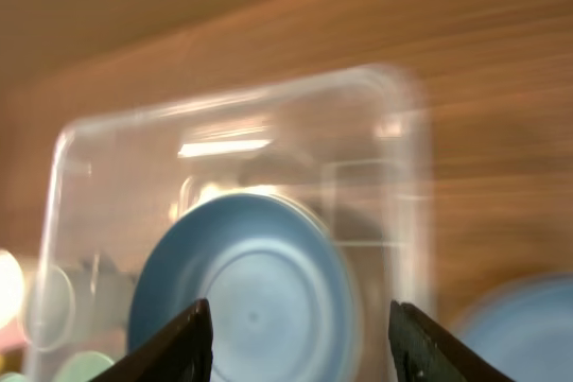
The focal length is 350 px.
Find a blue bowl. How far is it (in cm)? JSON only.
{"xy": [245, 255], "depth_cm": 34.3}
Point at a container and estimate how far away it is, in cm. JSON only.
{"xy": [314, 139], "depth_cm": 34.0}
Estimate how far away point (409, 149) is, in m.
0.305
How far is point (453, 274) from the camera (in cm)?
27.4
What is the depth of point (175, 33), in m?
0.443
